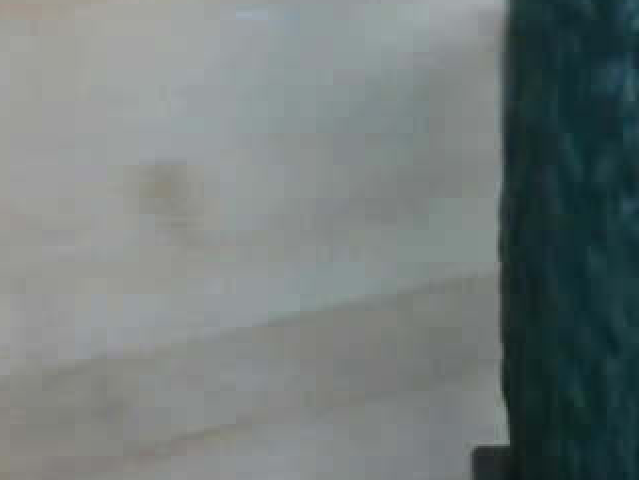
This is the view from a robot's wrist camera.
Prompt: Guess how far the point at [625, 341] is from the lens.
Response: 14.0 cm.

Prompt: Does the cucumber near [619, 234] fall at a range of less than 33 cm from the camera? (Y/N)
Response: Y.

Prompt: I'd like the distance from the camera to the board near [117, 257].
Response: 31.4 cm.

